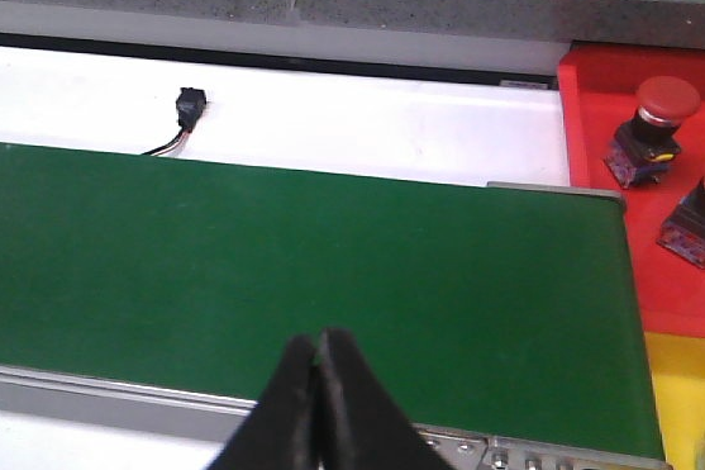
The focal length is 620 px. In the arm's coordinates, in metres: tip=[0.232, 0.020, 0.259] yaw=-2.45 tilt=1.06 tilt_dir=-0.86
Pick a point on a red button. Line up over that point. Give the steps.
Red button: pixel (668, 99)
Going straight down, the gripper lands: below the picture
Offset right in the picture: about 0.214 m
Offset up in the picture: about 0.259 m
Picture right, in the arm's axes = (cos(yaw), sin(yaw)) = (cos(-2.45), sin(-2.45)) = (-0.770, -0.638)
Picture up, in the arm's axes = (-sin(yaw), cos(yaw)) = (0.638, -0.770)
Move = offset right * picture right + offset up * picture up = 0.214 * (-0.770, -0.638) + 0.259 * (0.638, -0.770) = (0.000, -0.336) m
Goal = tip + move = (0.232, 0.020) + (0.000, -0.336) = (0.232, -0.316) m
Length of the move = sqrt(0.000^2 + (-0.336)^2) = 0.336 m
Lined up before moving (within 0.02 m)? 0.336 >= 0.02, so no
